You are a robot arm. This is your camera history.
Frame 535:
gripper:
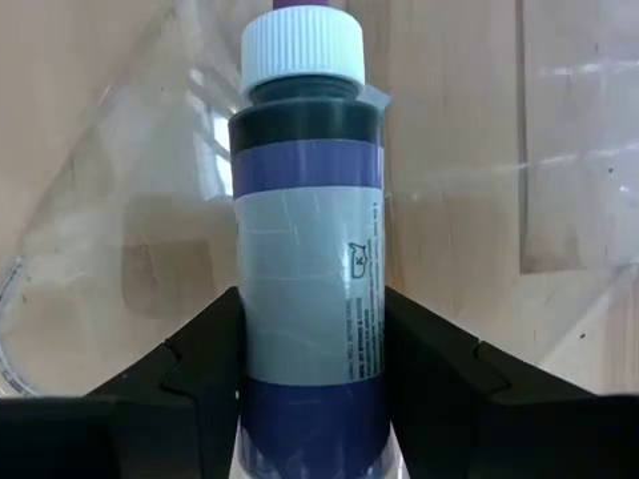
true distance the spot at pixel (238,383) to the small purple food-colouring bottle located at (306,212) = 37 mm
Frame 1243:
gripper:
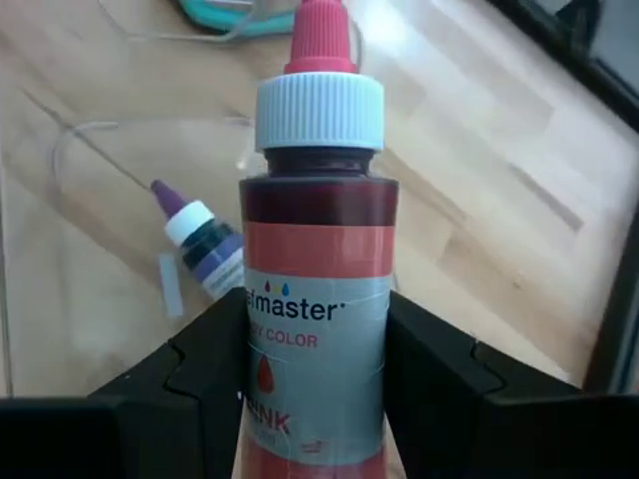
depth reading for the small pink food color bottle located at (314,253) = 85 mm
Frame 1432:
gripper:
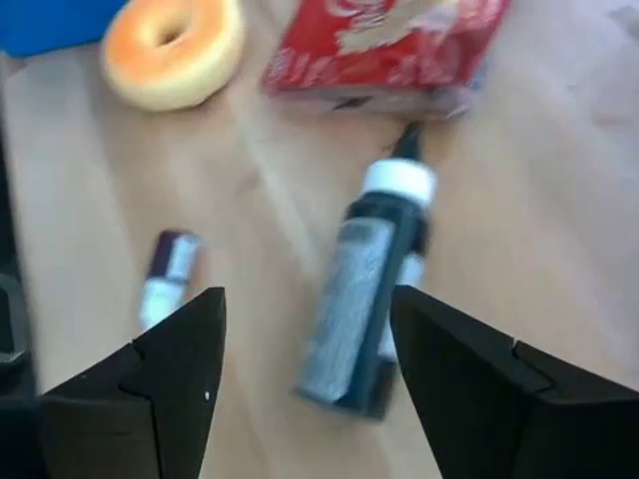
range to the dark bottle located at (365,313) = 150 mm
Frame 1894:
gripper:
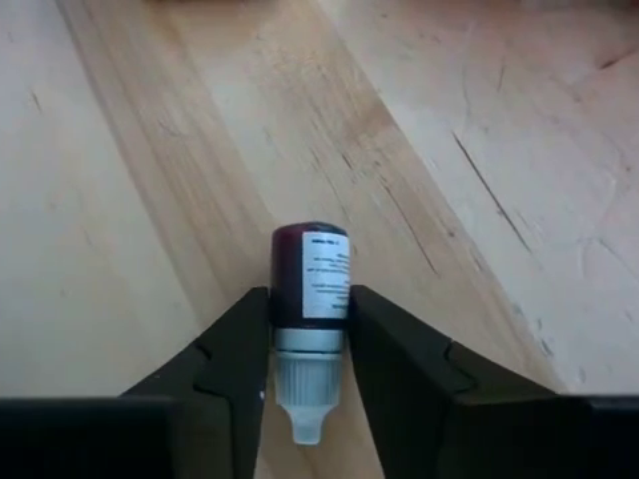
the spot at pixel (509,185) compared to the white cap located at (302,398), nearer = the white cap located at (302,398)
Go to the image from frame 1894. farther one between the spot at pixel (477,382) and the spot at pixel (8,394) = the spot at pixel (8,394)
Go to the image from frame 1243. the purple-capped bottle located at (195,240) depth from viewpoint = 238 mm
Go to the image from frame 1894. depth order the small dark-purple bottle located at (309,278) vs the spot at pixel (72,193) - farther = the spot at pixel (72,193)
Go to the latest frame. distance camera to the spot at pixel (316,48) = 129 mm
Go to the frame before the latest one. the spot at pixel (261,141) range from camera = 222 mm
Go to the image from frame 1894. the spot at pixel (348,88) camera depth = 125 mm
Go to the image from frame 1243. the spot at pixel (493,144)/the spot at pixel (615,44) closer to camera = the spot at pixel (493,144)
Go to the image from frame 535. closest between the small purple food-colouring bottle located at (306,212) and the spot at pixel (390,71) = the small purple food-colouring bottle located at (306,212)
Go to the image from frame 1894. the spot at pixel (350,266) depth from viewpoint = 113 mm
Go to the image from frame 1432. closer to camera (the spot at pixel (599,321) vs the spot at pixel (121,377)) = the spot at pixel (121,377)
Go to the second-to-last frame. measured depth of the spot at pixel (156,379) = 61 mm
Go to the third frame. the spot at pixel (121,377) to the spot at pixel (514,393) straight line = 57 mm
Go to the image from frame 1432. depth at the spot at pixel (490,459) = 71 mm
